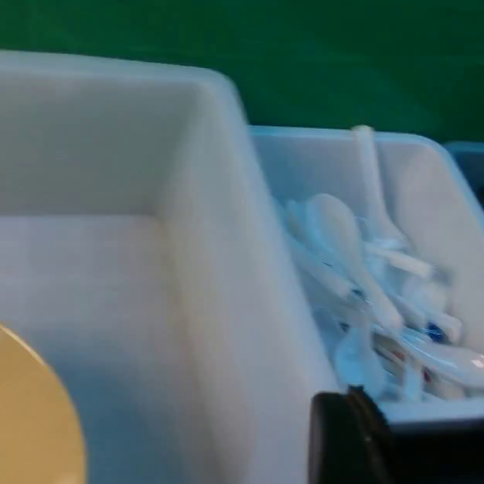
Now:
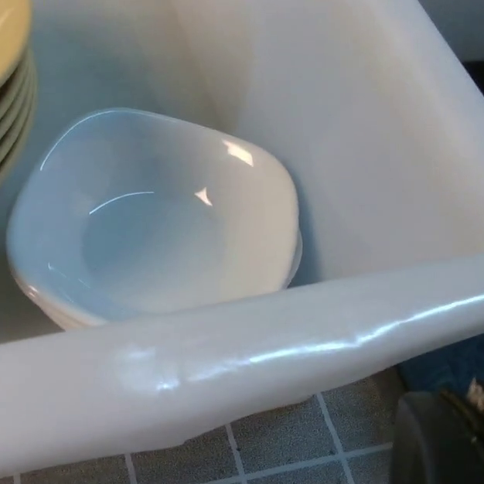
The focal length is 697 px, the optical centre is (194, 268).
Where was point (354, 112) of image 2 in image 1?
out of view
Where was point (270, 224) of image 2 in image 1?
out of view
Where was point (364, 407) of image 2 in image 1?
out of view
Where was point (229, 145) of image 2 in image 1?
out of view
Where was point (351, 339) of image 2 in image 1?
out of view
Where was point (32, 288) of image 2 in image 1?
out of view
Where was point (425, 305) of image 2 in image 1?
out of view
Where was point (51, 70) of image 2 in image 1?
[94, 418]
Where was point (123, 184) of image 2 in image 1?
out of view
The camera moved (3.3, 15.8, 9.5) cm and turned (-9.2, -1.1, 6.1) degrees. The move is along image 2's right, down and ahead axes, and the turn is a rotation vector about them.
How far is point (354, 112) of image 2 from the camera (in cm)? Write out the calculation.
In image 1: out of view, so can't triangulate
Depth by eye: about 29.2 cm
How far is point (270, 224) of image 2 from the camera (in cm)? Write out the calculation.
In image 1: out of view, so can't triangulate
Depth by eye: about 32.6 cm
